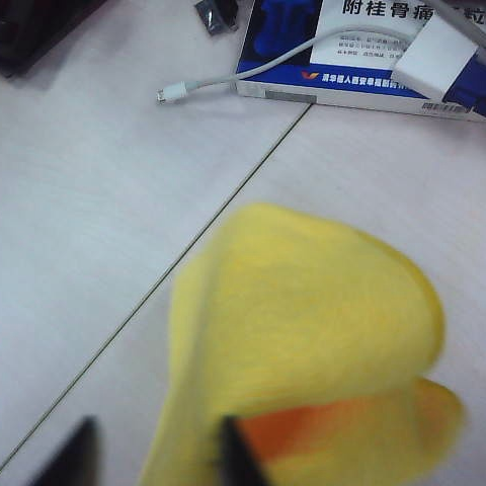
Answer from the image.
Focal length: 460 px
The black keyboard at [12, 32] within 30 centimetres of the fingers' ends? Write 1 for yes and 0 for no.
Answer:
0
